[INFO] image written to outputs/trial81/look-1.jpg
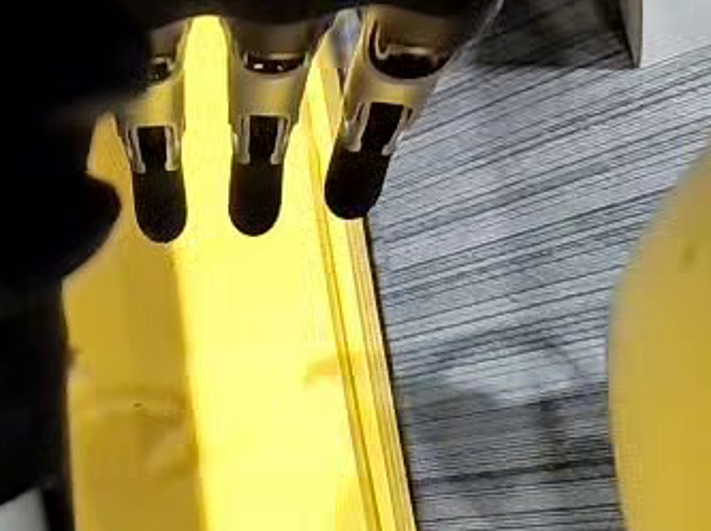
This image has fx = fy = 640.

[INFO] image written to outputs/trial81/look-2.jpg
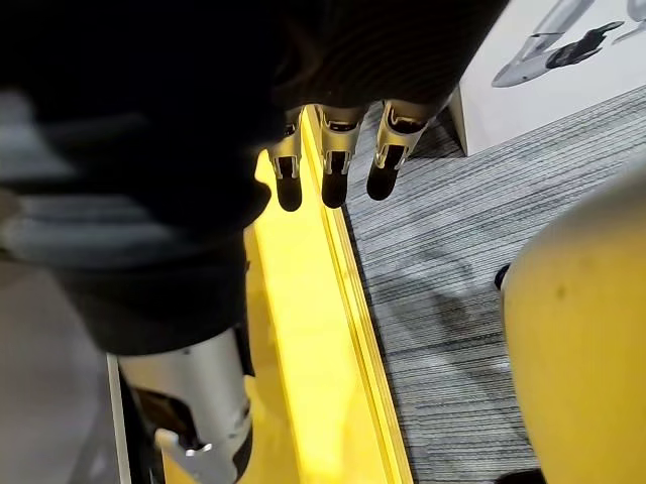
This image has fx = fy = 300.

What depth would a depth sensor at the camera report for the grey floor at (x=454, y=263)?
Around 520 mm.
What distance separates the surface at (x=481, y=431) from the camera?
Around 491 mm.
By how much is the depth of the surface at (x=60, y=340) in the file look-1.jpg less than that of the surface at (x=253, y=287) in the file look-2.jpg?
445 mm.
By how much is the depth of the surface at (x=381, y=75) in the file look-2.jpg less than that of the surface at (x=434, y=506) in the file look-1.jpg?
507 mm.
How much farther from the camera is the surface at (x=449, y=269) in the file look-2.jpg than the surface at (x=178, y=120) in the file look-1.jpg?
388 mm.
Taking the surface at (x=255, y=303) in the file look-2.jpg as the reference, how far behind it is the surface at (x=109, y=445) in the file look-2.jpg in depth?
Around 172 mm.
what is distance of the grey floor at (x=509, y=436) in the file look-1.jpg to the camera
Around 558 mm.
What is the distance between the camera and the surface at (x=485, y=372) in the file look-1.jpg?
Around 571 mm.
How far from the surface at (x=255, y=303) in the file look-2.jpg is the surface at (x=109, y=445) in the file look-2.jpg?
Around 527 mm.
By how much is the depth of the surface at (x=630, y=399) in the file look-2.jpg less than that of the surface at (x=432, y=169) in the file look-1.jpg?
493 mm.
